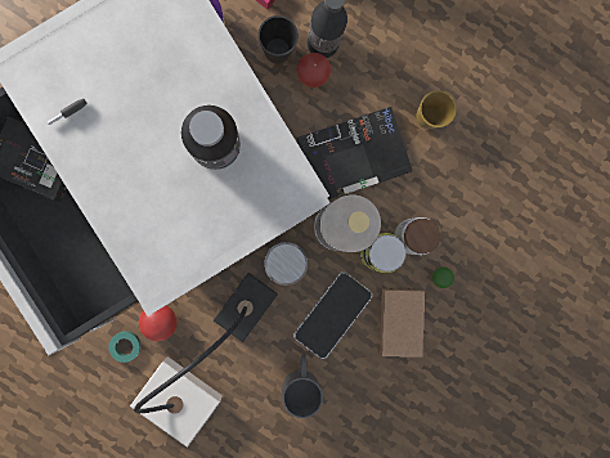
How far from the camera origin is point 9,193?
2.737ft

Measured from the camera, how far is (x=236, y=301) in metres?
1.27

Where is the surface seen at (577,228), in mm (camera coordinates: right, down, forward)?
(515, -1, 1338)

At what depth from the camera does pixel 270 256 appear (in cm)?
119.7

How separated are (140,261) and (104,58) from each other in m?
0.21

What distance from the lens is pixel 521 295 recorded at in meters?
1.33

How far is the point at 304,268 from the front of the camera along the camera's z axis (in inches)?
47.22

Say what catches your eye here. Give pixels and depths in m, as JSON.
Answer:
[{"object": "cup", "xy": [435, 109], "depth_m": 1.324}, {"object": "bottle", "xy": [211, 137], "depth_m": 0.634}, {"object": "phone", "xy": [332, 315], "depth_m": 1.302}]

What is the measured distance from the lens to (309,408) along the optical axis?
127.4 centimetres

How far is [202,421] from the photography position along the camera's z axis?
123.6cm

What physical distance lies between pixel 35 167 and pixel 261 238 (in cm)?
28.3

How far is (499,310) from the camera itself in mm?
1327

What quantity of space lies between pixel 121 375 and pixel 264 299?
0.30 m

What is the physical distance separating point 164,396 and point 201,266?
0.57 metres

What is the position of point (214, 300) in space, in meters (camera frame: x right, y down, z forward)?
(-0.168, 0.132, 1.299)
